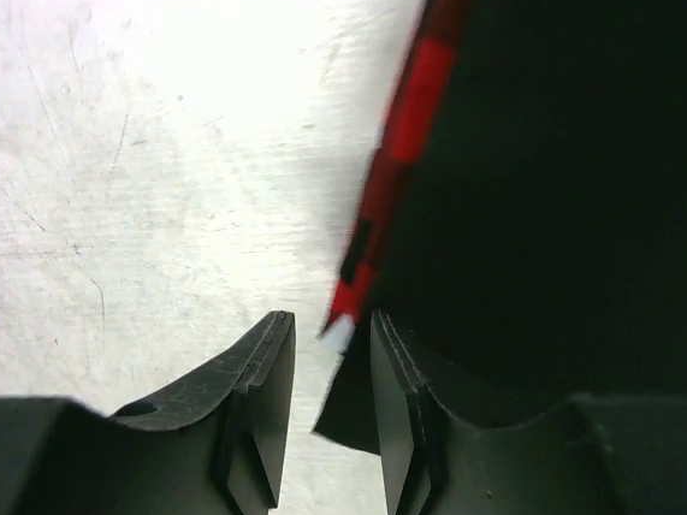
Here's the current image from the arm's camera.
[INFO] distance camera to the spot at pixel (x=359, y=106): 170mm.
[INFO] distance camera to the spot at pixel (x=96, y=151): 187mm.
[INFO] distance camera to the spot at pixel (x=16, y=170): 195mm.
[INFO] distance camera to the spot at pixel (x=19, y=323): 225mm.
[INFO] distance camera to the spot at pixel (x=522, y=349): 182mm.
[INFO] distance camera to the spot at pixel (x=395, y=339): 113mm.
